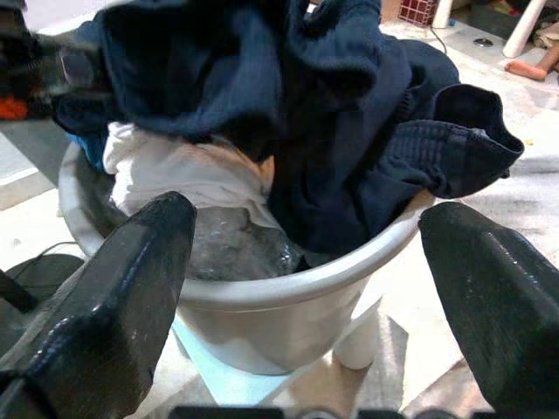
- how far the spot at (234, 374) from the white cloth at (189, 170)
Answer in cm.
= 35.0
- What is the direct line distance between the spot at (353, 143) and the spot at (158, 151)? Answer in cm.
= 13.7
- What is the depth value of the spot at (234, 374)? Answer in cm.
= 48.1
- Is the gap between the camera and the white cloth at (189, 170) smaller than 30 cm? (yes/no)
= Yes.
- The spot at (281, 51) vs the spot at (220, 206): is the first one nearer the camera? (yes/no)
= Yes.
